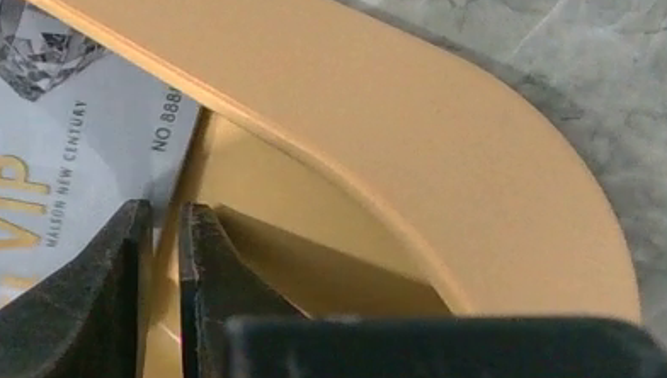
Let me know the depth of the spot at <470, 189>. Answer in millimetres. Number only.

84

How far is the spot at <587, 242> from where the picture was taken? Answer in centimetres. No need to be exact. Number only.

9

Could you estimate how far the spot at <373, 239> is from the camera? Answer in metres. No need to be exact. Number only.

0.13

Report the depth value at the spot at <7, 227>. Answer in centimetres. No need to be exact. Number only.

14

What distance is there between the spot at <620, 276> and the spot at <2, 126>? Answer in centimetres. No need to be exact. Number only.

10

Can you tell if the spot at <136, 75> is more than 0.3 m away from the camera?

No

